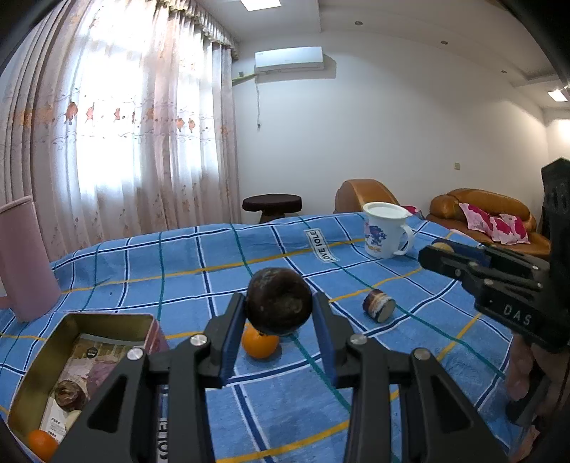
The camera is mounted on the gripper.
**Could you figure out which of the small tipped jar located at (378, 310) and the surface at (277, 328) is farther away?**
the small tipped jar located at (378, 310)

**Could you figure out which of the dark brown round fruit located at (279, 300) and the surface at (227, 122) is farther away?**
the surface at (227, 122)

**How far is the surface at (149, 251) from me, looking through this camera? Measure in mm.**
Roughly 371mm from the viewpoint.

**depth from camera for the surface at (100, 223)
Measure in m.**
Estimated at 0.877m.

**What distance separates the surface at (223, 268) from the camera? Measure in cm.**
Approximately 38.4cm.

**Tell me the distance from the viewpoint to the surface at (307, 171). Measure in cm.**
It's roughly 242.1cm from the lens.

